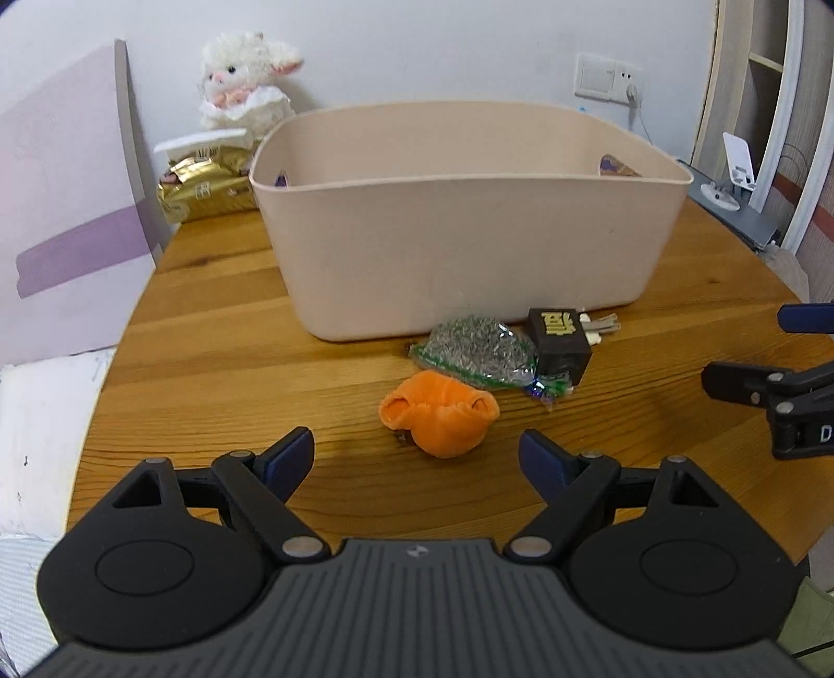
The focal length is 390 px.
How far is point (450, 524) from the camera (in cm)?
17.4
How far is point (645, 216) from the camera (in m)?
0.204
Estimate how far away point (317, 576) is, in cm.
5.2
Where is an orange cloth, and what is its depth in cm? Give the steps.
Position in the image: (447, 415)
Opposite edges: (400, 385), (483, 439)
Size in pixels = √((483 − 400)² + (439 − 385)²) = 99 px
Actual size ≈ 5.2 cm
Depth = focal length × actual size ÷ size in pixels = 390 × 5.2 ÷ 99 = 20.5 cm
